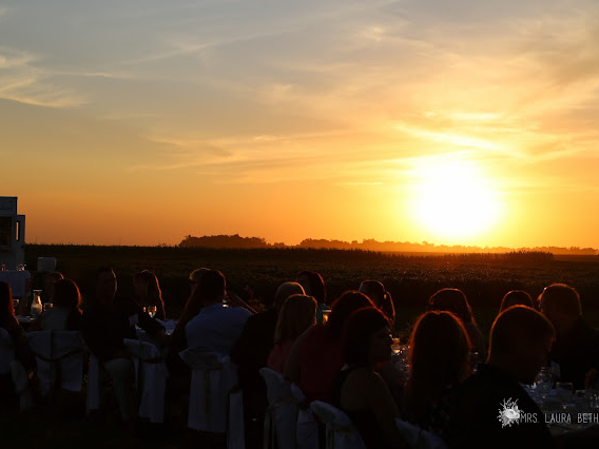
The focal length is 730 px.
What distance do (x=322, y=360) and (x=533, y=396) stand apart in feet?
4.44

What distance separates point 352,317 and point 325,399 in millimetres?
1180

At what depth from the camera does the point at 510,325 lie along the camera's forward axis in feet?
9.65

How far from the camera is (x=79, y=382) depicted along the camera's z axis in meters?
7.75

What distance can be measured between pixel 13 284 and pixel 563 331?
1940cm

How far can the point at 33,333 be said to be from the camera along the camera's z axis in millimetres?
7450

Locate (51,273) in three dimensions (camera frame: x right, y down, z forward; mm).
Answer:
(-3355, 663, 9902)

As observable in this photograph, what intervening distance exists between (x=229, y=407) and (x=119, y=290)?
23.9m

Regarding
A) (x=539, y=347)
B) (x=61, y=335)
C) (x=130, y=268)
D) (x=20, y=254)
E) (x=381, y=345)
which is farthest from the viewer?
(x=130, y=268)

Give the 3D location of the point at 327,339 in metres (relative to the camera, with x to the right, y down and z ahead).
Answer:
(0.18, 0.76, 4.82)

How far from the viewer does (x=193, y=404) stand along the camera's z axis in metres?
6.44

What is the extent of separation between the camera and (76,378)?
25.4 ft

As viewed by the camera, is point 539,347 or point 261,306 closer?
point 539,347

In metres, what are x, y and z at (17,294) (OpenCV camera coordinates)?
(-8.35, 2.08, 21.70)

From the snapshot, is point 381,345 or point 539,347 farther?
point 381,345

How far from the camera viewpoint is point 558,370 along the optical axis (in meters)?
5.24

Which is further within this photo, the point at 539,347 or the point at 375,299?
the point at 375,299

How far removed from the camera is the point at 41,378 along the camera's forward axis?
7.72 m

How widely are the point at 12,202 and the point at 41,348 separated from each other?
19.5 m

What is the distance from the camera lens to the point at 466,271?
50.3m

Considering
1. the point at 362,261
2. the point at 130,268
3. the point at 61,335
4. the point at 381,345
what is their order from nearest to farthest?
the point at 381,345, the point at 61,335, the point at 130,268, the point at 362,261

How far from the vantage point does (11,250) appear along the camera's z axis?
25.3 metres

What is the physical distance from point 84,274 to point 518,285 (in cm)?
1984
